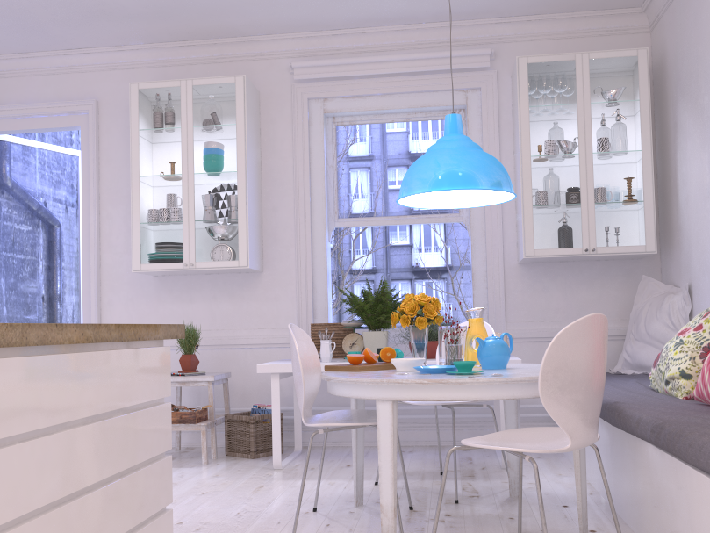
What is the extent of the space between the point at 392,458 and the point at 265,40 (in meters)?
3.76

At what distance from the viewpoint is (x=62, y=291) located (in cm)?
665

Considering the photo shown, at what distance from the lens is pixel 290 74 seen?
567 cm

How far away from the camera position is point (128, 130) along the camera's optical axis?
5.79 meters

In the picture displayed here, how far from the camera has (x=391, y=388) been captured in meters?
2.81

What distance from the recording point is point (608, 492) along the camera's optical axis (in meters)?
2.55

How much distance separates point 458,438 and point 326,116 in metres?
2.49

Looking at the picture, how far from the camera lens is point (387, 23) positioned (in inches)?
216

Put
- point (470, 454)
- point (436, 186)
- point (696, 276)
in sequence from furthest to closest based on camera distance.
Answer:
point (470, 454) → point (696, 276) → point (436, 186)

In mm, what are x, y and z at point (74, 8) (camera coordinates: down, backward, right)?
(-1670, -5092, -1820)

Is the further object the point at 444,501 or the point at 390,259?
the point at 390,259

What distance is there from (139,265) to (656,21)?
382cm

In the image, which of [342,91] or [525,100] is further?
[342,91]

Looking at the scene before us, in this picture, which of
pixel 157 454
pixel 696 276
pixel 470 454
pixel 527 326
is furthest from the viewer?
pixel 527 326

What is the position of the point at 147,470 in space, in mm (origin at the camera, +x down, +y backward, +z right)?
(548, -2074, -560)

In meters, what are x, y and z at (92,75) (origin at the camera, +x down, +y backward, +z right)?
(-1.43, -5.85, -1.96)

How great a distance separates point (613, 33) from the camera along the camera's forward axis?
541 cm

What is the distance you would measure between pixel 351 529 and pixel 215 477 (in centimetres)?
143

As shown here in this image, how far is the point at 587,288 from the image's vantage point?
5306mm

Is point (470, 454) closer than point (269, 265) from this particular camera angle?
Yes

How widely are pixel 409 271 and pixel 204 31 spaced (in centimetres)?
405

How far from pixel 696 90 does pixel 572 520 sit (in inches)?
103

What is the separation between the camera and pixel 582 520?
2889 mm
